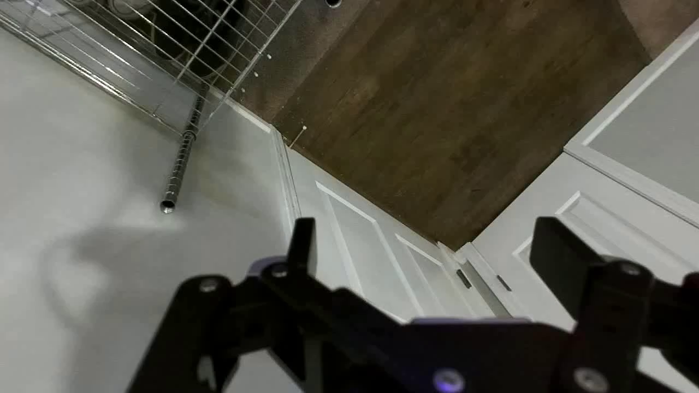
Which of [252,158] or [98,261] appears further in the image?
[252,158]

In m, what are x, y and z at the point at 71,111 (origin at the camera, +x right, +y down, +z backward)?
(-0.497, -0.153, -0.711)

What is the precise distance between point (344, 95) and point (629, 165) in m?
1.217

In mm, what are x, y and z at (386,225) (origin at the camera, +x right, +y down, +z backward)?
(142, 115, -1645)

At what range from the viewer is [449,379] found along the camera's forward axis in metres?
0.069

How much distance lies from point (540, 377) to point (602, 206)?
1.898 meters

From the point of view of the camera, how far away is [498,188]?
6.511 ft

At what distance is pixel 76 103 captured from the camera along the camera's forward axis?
746mm

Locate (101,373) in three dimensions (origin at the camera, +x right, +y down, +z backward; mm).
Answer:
(-240, 168, -384)

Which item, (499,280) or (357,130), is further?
(499,280)

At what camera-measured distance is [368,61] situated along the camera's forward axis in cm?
152.3

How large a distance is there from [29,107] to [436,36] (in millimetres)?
1311

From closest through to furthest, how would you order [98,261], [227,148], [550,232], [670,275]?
[550,232]
[98,261]
[227,148]
[670,275]

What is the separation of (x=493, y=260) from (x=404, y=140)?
75.6 cm

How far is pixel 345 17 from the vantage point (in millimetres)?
1421

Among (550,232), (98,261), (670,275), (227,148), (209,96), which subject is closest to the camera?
(550,232)

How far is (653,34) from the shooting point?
1735 mm

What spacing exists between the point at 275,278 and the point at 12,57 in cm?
89.2

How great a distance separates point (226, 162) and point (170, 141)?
154 mm

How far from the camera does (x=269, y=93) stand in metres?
1.494

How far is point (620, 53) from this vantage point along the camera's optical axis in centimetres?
174.5

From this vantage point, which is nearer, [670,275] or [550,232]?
[550,232]

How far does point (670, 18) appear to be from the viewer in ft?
5.632
